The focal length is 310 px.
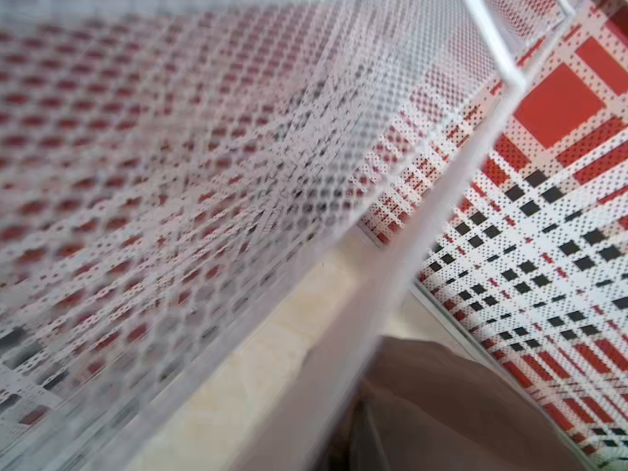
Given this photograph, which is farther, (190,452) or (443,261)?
(443,261)

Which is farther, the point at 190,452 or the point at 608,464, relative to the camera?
the point at 608,464

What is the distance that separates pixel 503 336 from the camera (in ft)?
1.930

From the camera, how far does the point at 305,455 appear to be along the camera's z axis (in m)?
0.070

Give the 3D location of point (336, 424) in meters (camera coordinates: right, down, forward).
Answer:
(0.006, 0.047, 0.082)

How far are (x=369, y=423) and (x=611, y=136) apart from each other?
0.441 metres

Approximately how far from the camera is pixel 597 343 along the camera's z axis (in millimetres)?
479

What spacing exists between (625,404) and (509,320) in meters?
0.229

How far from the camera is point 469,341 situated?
2.000ft

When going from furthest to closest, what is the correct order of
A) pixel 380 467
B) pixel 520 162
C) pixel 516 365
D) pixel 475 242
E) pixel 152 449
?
1. pixel 516 365
2. pixel 475 242
3. pixel 520 162
4. pixel 152 449
5. pixel 380 467

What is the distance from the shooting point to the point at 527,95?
1.194 feet

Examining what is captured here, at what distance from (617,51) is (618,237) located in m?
0.219

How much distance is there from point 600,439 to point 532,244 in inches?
17.88

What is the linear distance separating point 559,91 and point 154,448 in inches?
22.87

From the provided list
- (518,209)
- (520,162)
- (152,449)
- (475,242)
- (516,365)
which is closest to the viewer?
(152,449)

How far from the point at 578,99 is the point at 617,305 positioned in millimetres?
301

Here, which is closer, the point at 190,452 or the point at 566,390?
the point at 190,452

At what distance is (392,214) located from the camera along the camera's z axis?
579 millimetres

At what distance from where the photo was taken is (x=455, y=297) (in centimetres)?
60.8

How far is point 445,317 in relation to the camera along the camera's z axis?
2.028 feet

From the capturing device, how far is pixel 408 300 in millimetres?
570

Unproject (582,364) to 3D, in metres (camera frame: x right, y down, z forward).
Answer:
(0.479, 0.215, 0.516)

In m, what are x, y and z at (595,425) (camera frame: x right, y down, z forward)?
(0.555, 0.351, 0.565)
